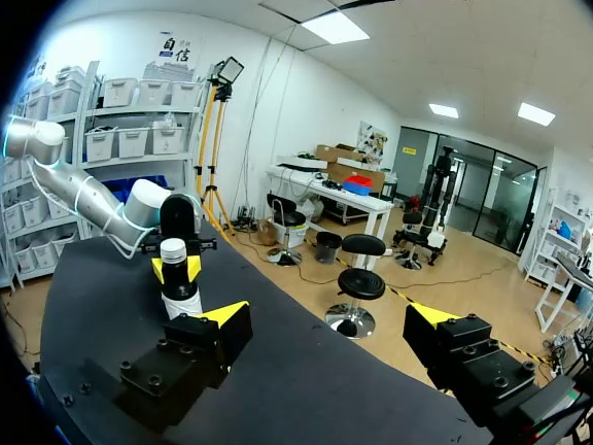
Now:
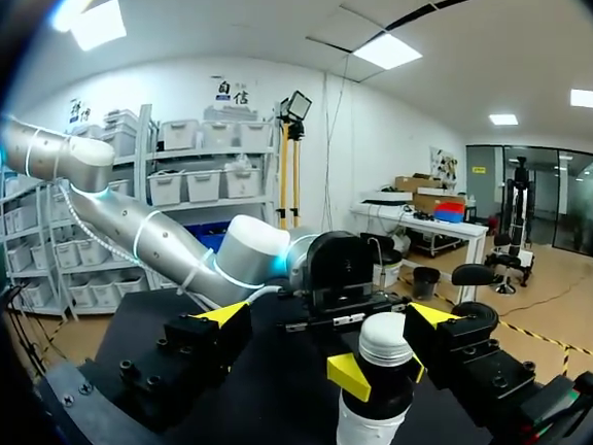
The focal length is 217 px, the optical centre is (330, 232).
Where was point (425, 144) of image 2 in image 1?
[357, 118]
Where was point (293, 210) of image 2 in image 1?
[211, 168]
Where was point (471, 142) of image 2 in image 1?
[406, 124]
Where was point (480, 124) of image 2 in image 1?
[419, 109]
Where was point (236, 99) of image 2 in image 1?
[177, 56]
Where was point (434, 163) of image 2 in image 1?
[362, 137]
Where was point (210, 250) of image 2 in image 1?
[121, 204]
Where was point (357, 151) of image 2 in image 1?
[283, 116]
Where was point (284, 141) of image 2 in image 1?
[210, 103]
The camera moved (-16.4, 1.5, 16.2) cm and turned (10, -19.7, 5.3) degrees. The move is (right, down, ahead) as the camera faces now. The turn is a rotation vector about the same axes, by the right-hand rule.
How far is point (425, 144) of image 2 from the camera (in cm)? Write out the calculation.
Match in image 1: (357, 118)
Lens distortion: too large to triangulate
Depth by eye ≈ 358.4 cm
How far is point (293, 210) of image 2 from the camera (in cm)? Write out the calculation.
Match in image 1: (211, 168)
Lens distortion: too large to triangulate
Depth by eye ≈ 204.1 cm
